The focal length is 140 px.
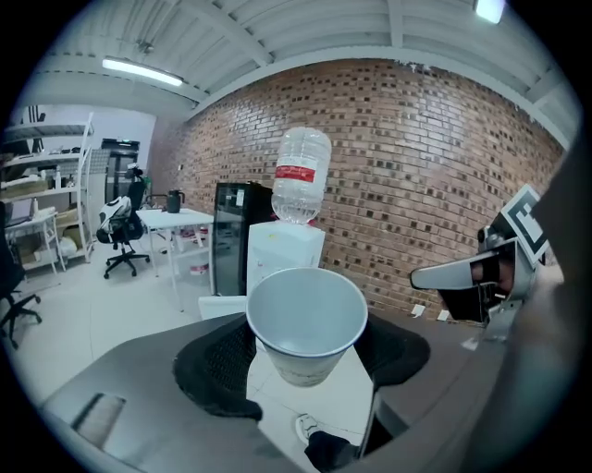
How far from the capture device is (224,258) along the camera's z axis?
979 mm

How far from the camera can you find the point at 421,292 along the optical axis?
771mm

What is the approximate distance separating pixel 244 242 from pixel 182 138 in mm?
2964

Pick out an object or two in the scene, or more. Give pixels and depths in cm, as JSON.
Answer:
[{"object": "cup", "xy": [306, 320], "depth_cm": 11.2}]

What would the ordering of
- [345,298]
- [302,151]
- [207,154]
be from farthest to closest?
[207,154] → [302,151] → [345,298]

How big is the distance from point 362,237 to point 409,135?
2.583 feet

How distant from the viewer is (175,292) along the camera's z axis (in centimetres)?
81.8

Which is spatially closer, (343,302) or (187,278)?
(343,302)

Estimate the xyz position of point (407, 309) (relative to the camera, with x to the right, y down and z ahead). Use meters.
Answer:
(0.823, 0.537, 0.825)

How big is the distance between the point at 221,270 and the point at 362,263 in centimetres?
107.9

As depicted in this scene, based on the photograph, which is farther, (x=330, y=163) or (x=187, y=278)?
(x=187, y=278)

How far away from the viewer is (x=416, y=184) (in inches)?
27.55

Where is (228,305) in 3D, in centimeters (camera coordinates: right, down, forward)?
(-38.4, 37.4, 68.3)

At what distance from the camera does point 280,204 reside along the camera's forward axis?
585 mm

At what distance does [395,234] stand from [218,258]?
1.302 meters

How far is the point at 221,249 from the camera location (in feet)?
3.209

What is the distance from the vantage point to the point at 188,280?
1.217 metres

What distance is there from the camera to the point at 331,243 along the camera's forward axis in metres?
1.015
